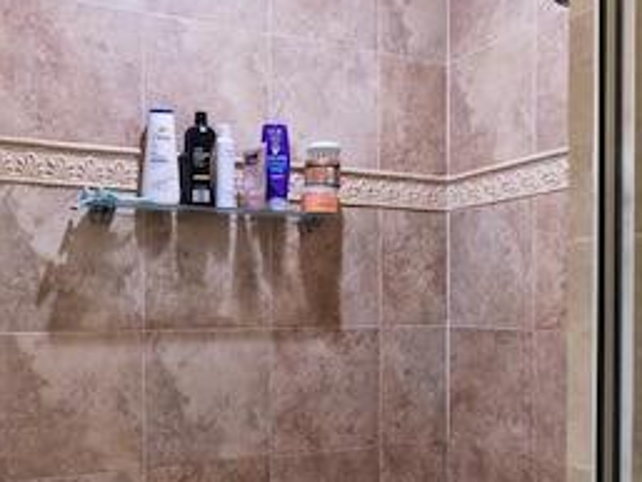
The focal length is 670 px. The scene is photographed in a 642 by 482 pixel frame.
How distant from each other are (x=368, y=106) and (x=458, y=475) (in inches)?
40.6

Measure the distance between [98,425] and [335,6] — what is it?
121cm

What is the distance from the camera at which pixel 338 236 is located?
1.76 meters

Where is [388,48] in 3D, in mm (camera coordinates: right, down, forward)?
(174, -509, 1876)

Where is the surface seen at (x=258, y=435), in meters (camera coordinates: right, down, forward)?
(-0.16, 0.48, 1.60)

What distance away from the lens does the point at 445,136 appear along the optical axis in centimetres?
194

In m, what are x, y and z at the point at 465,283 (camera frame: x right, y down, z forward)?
(0.39, 0.12, 1.84)

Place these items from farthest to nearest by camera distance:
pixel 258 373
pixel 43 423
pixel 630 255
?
pixel 258 373
pixel 43 423
pixel 630 255

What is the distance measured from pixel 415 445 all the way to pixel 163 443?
704 mm

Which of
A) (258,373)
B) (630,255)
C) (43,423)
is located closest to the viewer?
(630,255)

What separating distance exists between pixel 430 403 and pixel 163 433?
752 mm

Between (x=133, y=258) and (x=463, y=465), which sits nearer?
(x=133, y=258)

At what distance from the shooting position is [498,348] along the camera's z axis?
172cm

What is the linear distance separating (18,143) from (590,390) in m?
1.28

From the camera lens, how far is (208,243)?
63.0 inches

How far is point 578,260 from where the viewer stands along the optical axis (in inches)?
24.1

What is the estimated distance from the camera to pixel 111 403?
145cm

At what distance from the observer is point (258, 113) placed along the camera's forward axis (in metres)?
1.69

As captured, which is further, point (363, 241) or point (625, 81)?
point (363, 241)

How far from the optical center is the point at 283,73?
1.73 metres

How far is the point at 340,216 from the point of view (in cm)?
177

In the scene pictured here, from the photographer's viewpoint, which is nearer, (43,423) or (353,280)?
(43,423)

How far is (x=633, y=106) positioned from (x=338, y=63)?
4.39 ft
